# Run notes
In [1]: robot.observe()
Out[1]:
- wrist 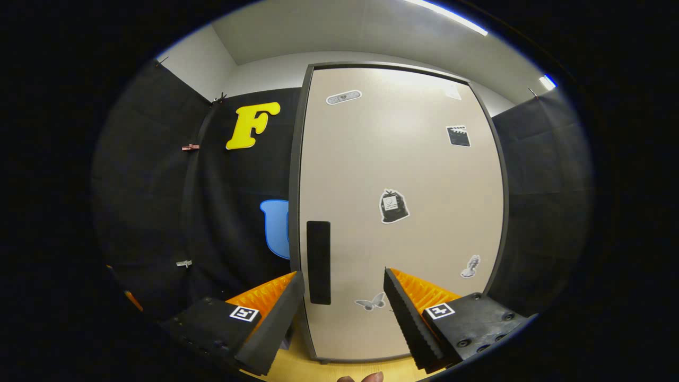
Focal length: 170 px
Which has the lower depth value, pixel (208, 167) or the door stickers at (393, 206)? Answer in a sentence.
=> Looking at pixel (208, 167) and the door stickers at (393, 206), what sits nearer the lens is the door stickers at (393, 206).
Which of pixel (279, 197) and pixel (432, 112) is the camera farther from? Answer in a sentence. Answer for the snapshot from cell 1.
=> When pixel (279, 197) and pixel (432, 112) are compared by camera distance, the farther is pixel (279, 197).
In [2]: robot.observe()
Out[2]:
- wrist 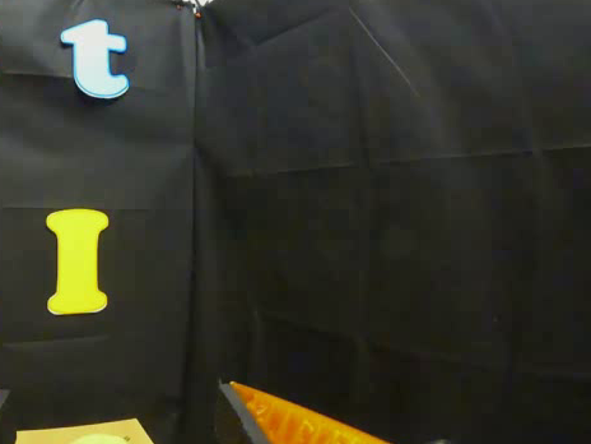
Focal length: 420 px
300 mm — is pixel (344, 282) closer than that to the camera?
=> nope
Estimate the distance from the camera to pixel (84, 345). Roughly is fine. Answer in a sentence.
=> From the viewpoint of this photo, pixel (84, 345) is 835 mm away.
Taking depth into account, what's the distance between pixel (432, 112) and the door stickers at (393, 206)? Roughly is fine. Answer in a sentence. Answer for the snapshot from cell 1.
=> A string stretched from pixel (432, 112) to the door stickers at (393, 206) would measure 185 mm.
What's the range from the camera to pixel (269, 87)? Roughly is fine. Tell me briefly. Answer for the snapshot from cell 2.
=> Pixel (269, 87) has a depth from the camera of 817 mm.
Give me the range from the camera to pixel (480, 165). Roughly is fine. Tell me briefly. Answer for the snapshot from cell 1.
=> Pixel (480, 165) has a depth from the camera of 200 mm.
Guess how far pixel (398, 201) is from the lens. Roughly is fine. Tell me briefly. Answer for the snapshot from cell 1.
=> Measured from the camera, pixel (398, 201) is 212 mm away.
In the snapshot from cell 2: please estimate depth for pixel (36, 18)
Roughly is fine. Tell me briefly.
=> Pixel (36, 18) appears at a camera distance of 719 mm.
